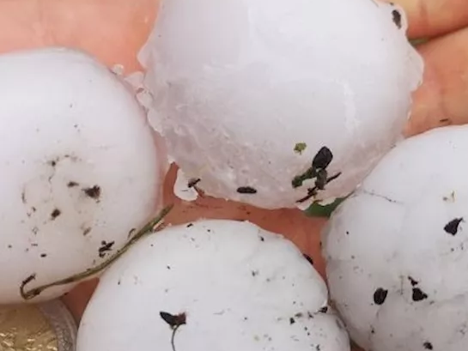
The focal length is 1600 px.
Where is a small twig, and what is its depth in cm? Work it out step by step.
Location: (100, 265)
Edge pixels: (25, 299), (171, 210)
Span in the image = √((171 − 25)² + (299 − 210)²) = 171 px
Actual span ≈ 2.6 cm
Distance = focal length × actual span ÷ span in the image = 1600 × 2.6 ÷ 171 = 24.3 cm
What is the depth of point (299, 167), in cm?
23.3
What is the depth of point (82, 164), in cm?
22.7
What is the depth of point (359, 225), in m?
0.23
